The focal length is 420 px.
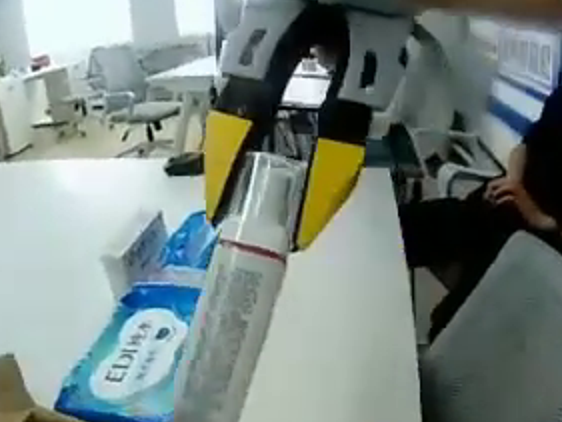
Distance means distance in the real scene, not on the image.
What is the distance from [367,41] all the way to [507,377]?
0.260 metres

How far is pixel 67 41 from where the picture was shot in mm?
4076

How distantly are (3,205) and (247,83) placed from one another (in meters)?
0.736

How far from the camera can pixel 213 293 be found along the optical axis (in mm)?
155

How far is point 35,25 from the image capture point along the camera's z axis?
3977mm

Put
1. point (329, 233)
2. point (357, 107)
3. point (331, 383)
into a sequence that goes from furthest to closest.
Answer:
point (329, 233)
point (331, 383)
point (357, 107)

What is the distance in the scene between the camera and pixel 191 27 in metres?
4.092

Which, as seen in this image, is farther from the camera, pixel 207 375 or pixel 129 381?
pixel 129 381

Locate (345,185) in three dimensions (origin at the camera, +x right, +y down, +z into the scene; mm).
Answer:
(26, -11, 171)

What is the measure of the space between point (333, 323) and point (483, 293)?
0.524 feet

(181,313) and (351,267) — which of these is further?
(351,267)

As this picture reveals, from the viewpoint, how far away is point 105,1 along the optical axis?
396.1 cm

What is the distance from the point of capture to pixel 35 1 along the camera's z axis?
389.2 centimetres

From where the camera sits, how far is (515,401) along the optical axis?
10.08 inches

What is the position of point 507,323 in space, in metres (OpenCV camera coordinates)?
(0.186, 0.086, 0.298)

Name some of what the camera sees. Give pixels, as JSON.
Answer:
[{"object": "clear tube-like pack", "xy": [229, 311]}]

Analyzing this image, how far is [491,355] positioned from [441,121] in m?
1.566

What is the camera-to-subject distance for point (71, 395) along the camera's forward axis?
283mm
